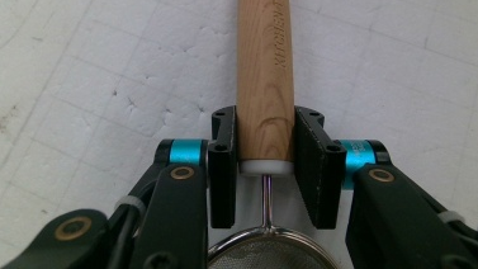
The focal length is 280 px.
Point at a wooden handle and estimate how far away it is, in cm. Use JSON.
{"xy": [265, 99], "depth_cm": 8.5}
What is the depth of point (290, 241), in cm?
8.4
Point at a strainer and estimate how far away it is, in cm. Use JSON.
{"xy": [282, 251], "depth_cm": 9.0}
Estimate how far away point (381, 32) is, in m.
0.122
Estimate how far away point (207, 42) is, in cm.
12.3
